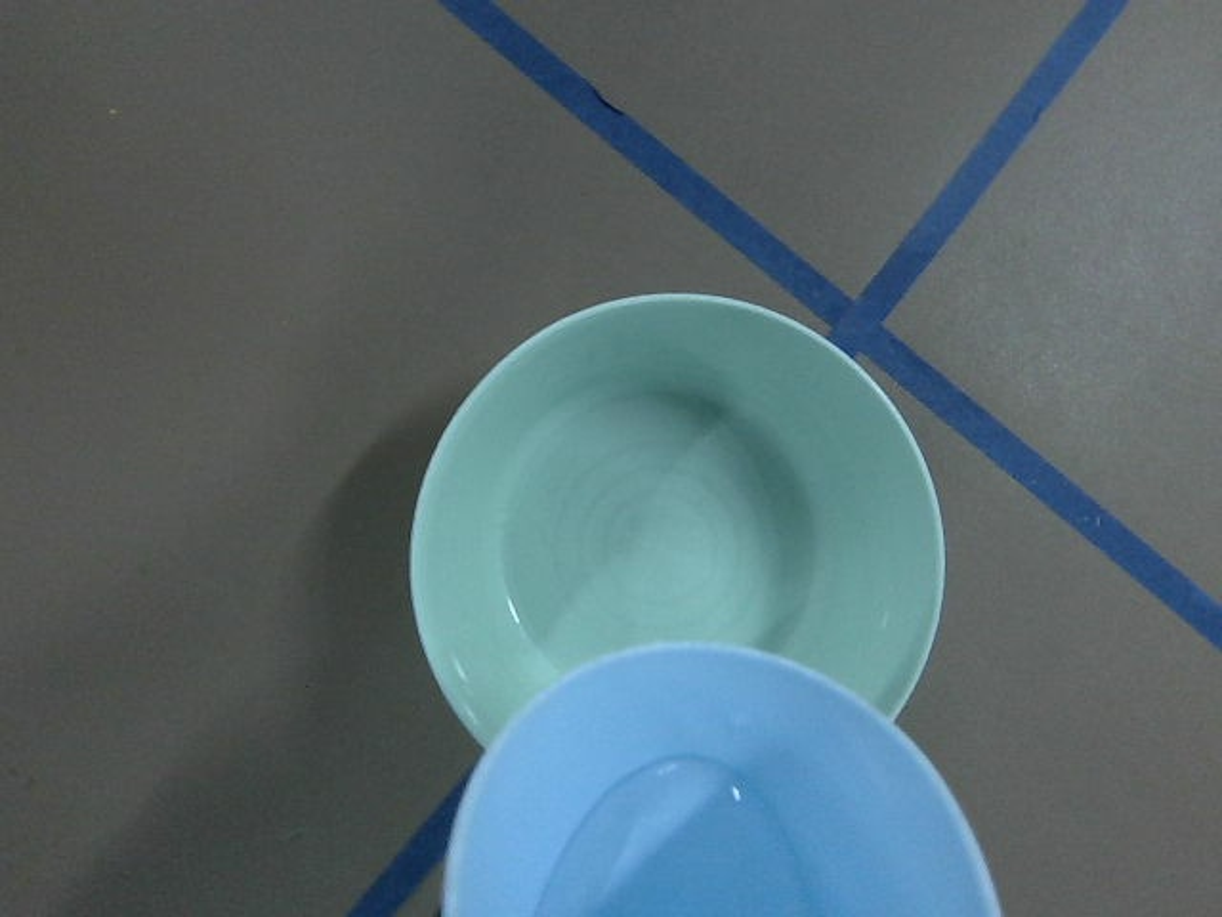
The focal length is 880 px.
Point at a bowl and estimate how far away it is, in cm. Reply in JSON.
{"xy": [676, 467], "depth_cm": 23.6}
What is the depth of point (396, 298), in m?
0.239
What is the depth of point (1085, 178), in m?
0.251
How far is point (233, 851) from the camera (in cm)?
22.9
